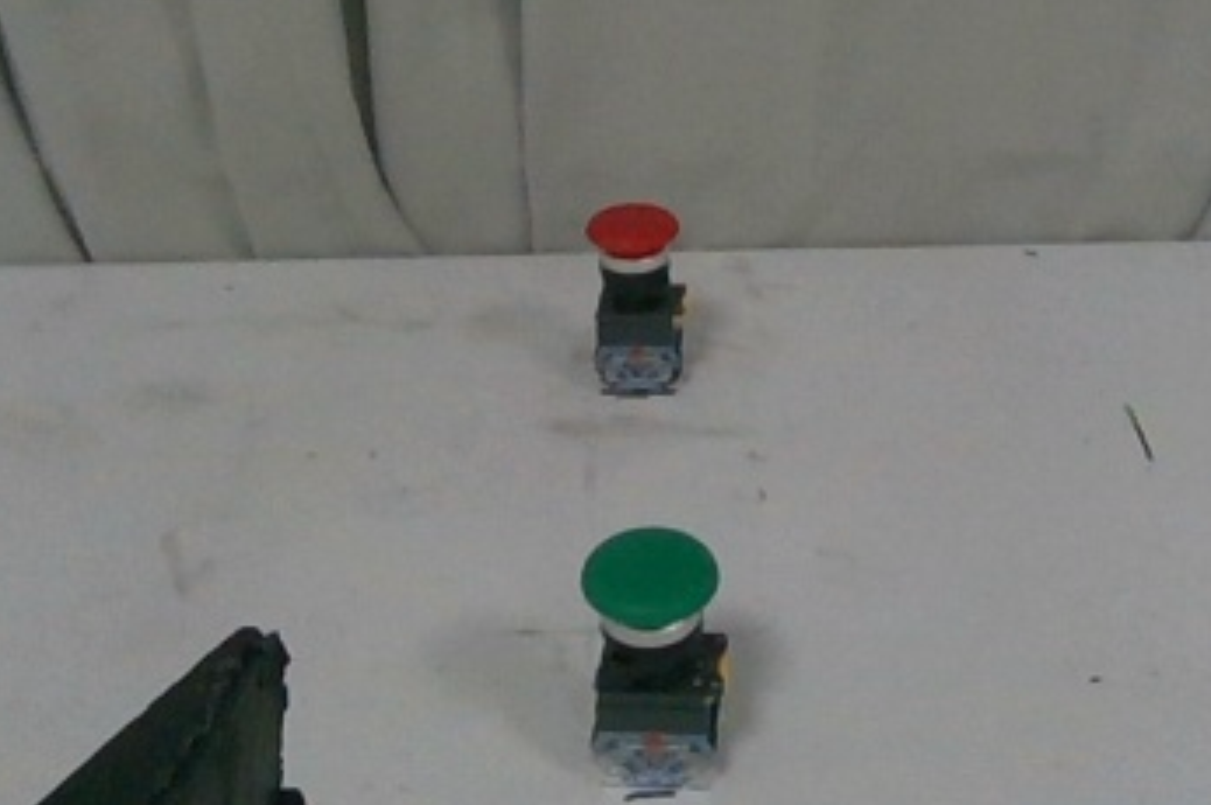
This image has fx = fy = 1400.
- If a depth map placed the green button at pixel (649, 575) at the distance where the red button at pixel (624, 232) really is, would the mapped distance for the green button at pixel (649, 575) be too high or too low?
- Too high.
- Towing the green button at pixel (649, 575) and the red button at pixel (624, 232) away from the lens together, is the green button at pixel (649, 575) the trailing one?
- Yes.
